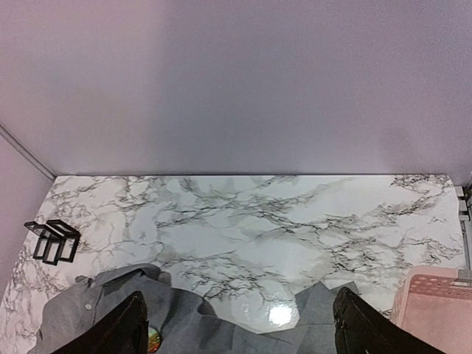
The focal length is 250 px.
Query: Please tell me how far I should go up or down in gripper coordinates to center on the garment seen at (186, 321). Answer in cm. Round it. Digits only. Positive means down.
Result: 23
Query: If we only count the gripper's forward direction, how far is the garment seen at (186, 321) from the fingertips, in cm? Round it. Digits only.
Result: 13
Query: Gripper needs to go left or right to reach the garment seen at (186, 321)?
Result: left
